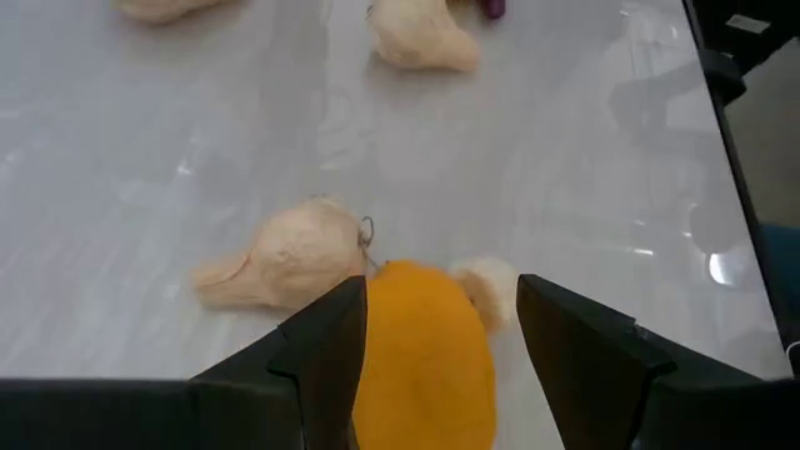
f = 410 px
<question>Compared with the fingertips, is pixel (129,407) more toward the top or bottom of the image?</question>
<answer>bottom</answer>
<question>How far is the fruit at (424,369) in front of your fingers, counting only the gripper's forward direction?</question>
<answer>about 1.8 centimetres</answer>
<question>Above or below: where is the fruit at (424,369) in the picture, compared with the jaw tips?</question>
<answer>below</answer>
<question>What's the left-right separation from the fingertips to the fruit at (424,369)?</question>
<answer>0.3 centimetres left</answer>
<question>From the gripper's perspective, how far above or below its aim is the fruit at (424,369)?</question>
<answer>3.7 centimetres down</answer>
